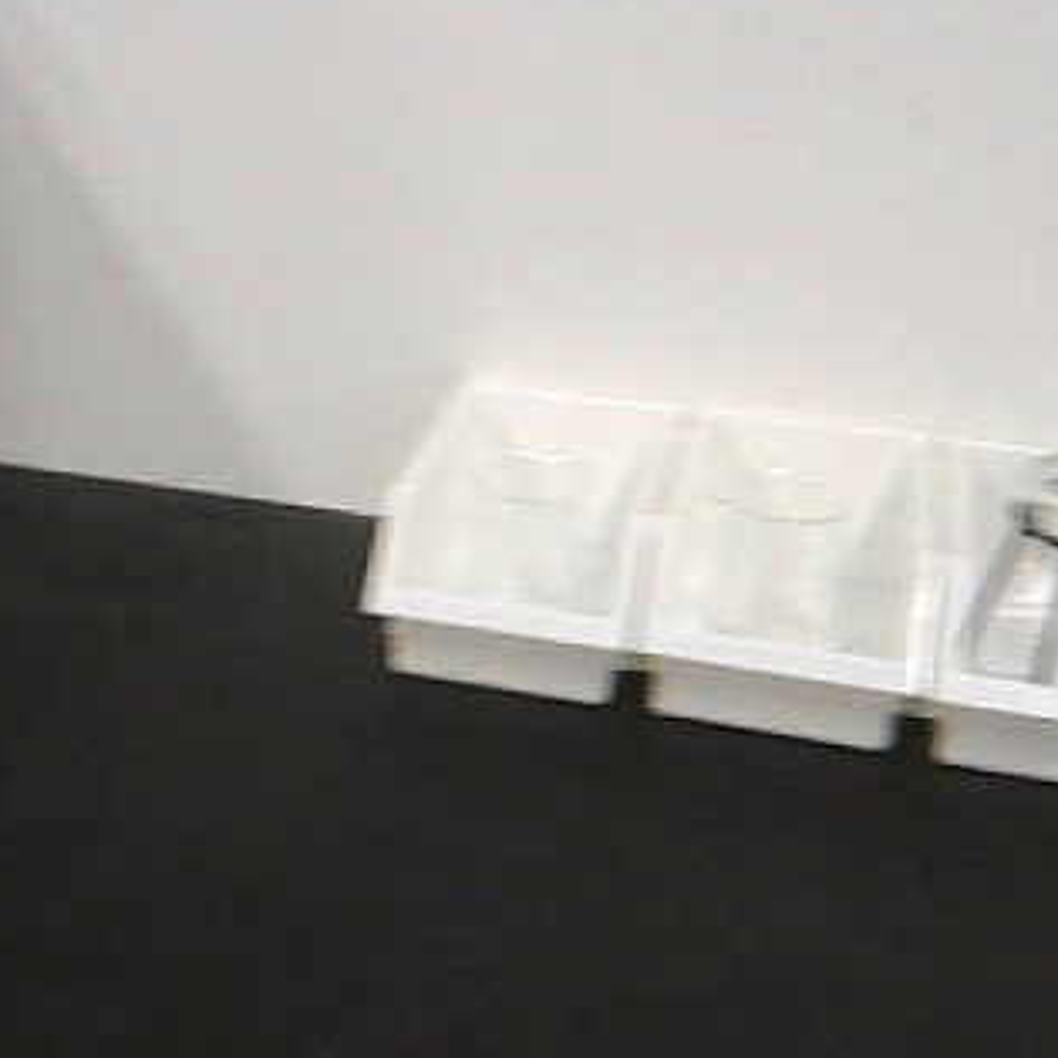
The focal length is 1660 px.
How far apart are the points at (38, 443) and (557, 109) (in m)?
0.48
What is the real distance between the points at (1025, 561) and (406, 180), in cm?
47.9
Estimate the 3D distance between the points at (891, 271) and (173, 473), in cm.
53.9
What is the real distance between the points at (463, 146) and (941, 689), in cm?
46.3
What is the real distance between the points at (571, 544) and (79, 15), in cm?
50.2
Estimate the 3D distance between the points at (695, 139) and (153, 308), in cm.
41.2
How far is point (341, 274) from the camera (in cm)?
116.4
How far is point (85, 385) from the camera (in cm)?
126.6
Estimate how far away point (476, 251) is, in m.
1.13
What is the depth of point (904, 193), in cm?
103.1
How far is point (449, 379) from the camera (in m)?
1.17
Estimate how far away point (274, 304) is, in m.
1.19
